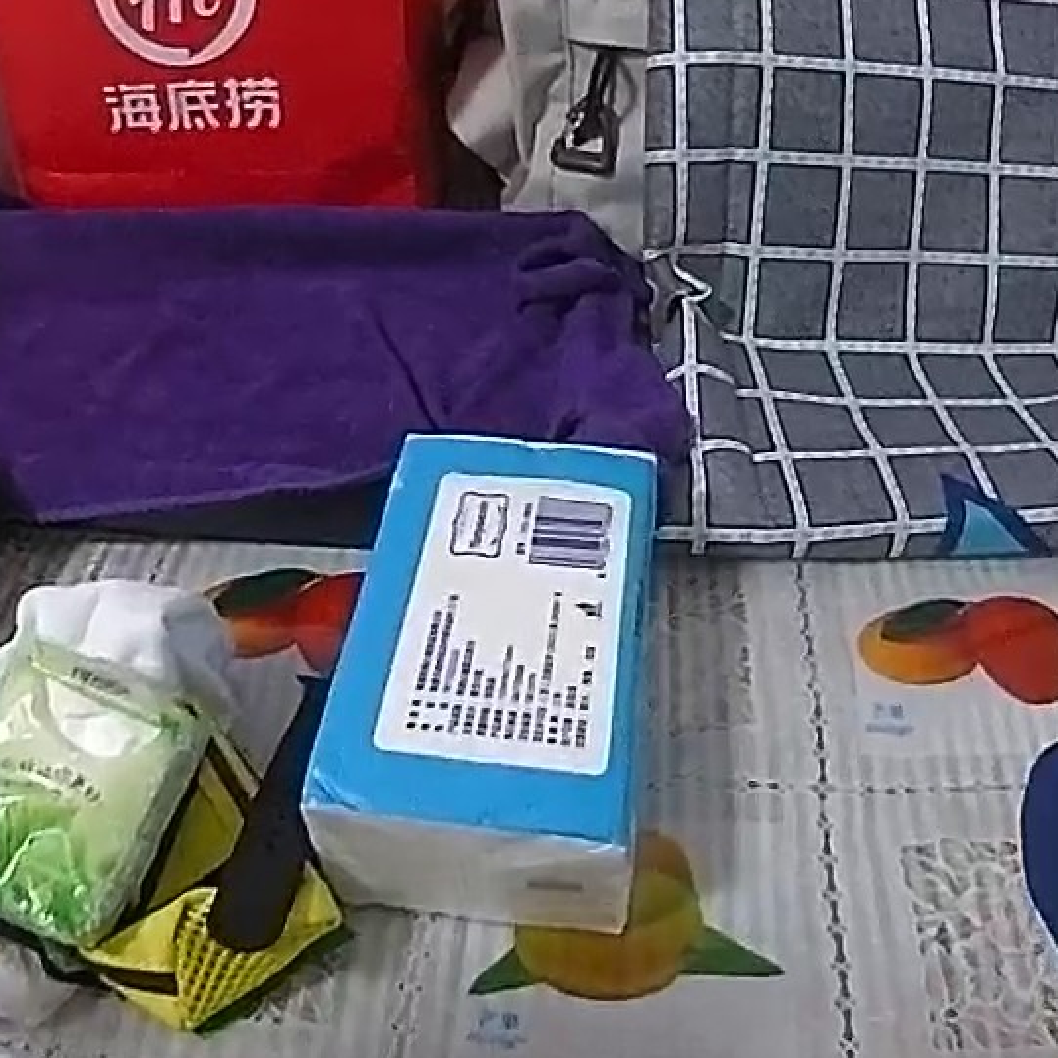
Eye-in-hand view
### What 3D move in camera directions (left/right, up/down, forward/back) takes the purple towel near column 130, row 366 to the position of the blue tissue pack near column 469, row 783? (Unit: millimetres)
right 171 mm, then down 115 mm, then back 246 mm

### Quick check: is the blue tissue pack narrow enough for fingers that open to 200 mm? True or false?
true

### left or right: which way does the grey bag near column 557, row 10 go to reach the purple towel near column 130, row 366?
left

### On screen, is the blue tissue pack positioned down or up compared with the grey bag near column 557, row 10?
down

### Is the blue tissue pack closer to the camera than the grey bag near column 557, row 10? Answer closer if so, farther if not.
closer

